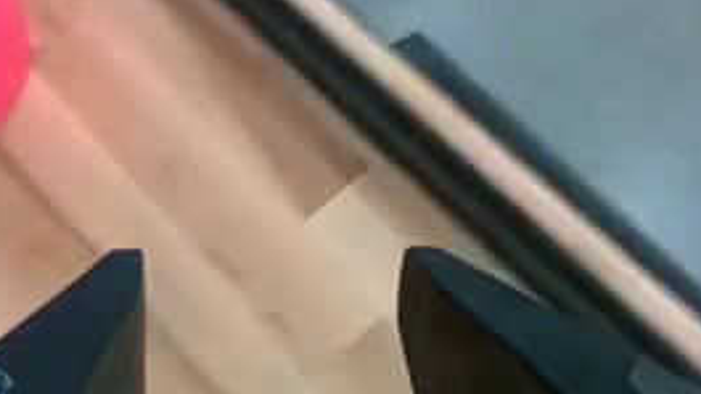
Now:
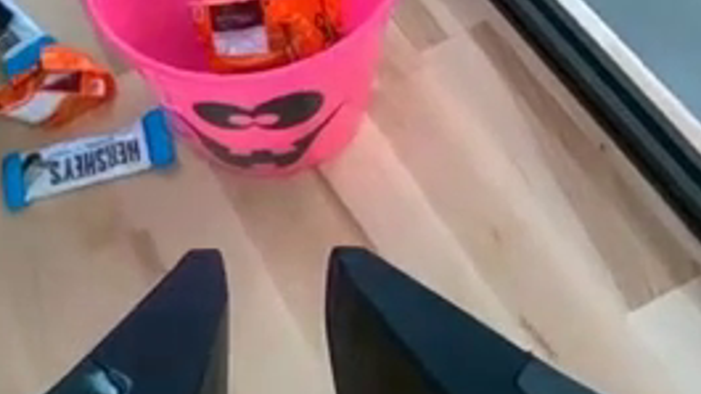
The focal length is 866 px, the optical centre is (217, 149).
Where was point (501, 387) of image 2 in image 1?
on the gripper
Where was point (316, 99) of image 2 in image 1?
out of view
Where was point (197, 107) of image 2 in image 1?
out of view
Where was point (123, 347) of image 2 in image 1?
on the gripper
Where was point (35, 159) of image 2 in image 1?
out of view
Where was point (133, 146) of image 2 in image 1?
out of view
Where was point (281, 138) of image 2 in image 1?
out of view
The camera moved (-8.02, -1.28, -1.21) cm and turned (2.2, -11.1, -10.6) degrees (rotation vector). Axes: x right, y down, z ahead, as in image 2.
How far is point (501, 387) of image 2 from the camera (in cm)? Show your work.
Same point in image 1: it moves with the camera, so can't triangulate
Estimated depth ≈ 7.0 cm
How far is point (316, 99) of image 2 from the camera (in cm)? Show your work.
Same point in image 1: out of view, so can't triangulate
Estimated depth ≈ 38.0 cm
